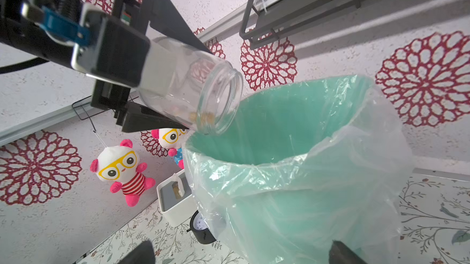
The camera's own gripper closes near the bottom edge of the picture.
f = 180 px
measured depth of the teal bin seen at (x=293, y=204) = 14.0 cm
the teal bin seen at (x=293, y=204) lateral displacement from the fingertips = right by 3.9 cm
